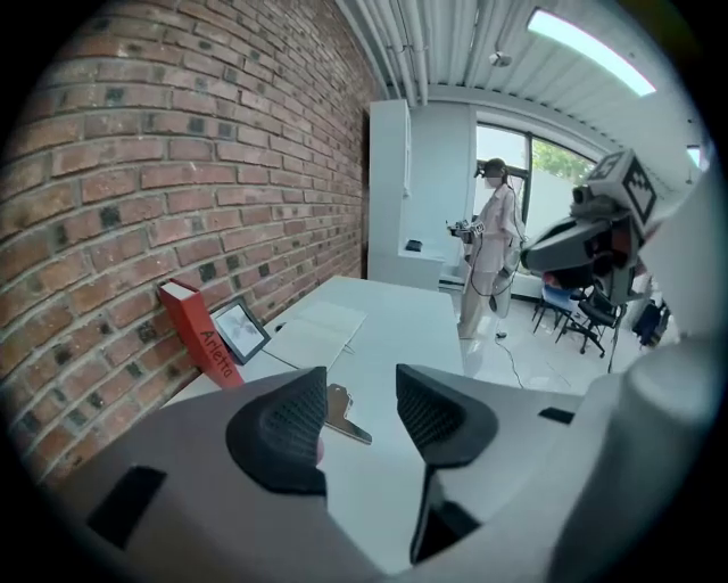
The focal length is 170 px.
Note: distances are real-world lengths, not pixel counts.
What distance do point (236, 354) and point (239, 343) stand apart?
31 mm

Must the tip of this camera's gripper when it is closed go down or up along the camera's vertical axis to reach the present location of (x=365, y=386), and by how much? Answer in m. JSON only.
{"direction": "down", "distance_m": 0.165}

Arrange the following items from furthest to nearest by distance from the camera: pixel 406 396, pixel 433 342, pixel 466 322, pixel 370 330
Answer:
pixel 466 322 → pixel 370 330 → pixel 433 342 → pixel 406 396

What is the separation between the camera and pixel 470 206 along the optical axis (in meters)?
1.997

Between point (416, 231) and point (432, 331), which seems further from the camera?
point (416, 231)

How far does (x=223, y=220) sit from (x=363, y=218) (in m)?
1.088

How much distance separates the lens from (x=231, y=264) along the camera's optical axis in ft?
1.300

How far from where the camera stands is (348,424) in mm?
266

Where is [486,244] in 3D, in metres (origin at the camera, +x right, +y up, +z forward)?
(0.860, 0.299, 1.028)

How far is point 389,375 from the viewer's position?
0.371m

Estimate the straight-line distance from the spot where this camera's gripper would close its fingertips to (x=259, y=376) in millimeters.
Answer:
383

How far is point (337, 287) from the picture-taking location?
2.619 feet

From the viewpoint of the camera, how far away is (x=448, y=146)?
1731 mm

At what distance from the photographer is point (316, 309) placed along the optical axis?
0.606 meters

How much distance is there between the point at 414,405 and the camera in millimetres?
79

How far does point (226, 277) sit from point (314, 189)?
51.5 centimetres

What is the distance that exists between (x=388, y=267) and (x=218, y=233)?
113.3 centimetres

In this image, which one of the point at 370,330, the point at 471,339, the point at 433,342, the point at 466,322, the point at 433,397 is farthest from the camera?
the point at 471,339

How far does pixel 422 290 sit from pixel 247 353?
2.346ft

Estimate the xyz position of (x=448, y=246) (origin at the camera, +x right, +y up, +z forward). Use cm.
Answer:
(122.7, 58.1, 227.1)

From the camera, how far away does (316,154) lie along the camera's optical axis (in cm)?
62.5

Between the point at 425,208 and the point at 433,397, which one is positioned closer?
the point at 433,397

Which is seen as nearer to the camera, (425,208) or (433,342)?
(433,342)

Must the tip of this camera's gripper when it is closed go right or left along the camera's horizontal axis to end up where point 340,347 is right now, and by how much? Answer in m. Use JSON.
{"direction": "left", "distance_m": 0.067}

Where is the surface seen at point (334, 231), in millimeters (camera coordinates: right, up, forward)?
(-156, 308, 921)

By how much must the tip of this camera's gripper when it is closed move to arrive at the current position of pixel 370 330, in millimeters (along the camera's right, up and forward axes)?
(14, -82, 408)

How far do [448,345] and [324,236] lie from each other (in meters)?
0.718
